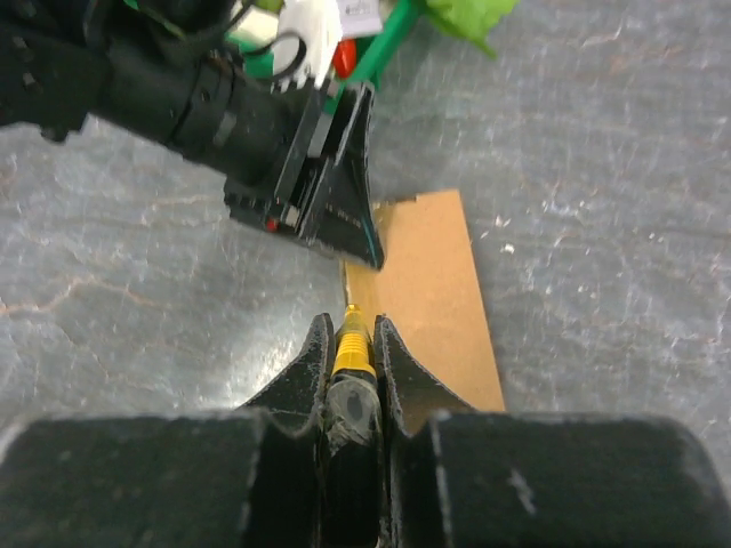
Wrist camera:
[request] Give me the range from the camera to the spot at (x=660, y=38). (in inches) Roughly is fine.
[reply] 16 inches
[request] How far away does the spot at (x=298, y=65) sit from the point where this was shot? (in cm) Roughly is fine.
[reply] 26 centimetres
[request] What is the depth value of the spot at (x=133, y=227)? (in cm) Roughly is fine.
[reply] 40 centimetres
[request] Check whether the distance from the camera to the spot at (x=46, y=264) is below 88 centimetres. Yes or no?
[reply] yes
